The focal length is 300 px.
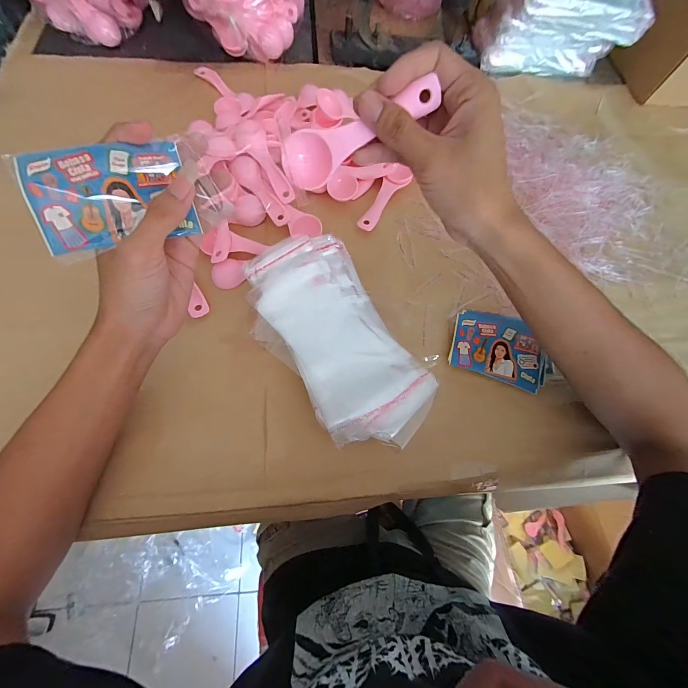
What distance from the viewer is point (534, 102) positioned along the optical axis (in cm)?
46.6

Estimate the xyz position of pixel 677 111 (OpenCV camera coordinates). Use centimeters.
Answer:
(52.1, -36.4, 46.4)

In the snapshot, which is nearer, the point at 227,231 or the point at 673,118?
the point at 227,231

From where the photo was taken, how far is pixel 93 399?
8.48 inches

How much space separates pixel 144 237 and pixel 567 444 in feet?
1.330

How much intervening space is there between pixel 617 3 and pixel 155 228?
0.701 meters

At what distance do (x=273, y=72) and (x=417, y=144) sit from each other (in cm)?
41.6

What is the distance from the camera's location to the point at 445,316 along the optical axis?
0.327 m

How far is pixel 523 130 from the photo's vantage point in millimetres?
425

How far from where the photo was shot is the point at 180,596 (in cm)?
88.4

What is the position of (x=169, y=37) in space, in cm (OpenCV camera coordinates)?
(-27.4, -48.1, 46.5)

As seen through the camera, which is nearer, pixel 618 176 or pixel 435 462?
pixel 435 462

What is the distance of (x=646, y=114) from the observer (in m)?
0.503

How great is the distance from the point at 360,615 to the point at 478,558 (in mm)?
266

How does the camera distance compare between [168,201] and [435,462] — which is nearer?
[168,201]

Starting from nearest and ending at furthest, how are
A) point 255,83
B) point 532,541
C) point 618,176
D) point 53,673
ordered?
point 53,673, point 618,176, point 255,83, point 532,541

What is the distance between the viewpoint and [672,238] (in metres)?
0.389

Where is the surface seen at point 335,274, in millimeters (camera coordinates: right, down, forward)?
(-9, -70, 297)

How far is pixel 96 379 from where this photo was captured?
216 millimetres

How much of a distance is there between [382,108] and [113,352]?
25.0 cm

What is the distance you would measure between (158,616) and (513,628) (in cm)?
104.9

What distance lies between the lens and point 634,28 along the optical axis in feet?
1.403

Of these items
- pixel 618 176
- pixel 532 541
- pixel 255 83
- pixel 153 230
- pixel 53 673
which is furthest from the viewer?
pixel 532 541
